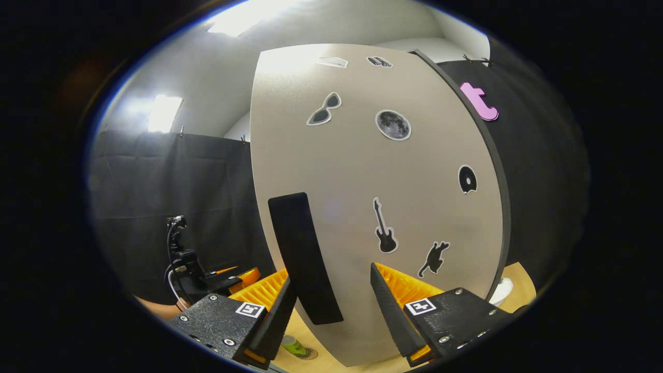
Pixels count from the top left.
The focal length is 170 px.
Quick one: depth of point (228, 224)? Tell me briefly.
From the lens, point (228, 224) is about 1052 millimeters away.
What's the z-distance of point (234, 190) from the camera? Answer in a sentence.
As far as I can tell, point (234, 190) is 1137 millimeters from the camera.
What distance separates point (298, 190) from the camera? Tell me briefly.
Measured from the camera, point (298, 190) is 137 millimeters away.
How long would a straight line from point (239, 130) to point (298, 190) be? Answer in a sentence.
The real-world distance between point (239, 130) and point (298, 190) is approximately 2179 millimeters.
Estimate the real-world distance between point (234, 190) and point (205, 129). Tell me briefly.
Straight-line distance, point (234, 190) to point (205, 129): 1444 millimeters.
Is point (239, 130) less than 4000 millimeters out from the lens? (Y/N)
Y.
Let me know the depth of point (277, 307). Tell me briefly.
The camera sees point (277, 307) at a depth of 72 millimeters.
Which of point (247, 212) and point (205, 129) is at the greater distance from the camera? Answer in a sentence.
In terms of distance to the camera, between point (247, 212) and point (205, 129) the larger belongs to point (205, 129).
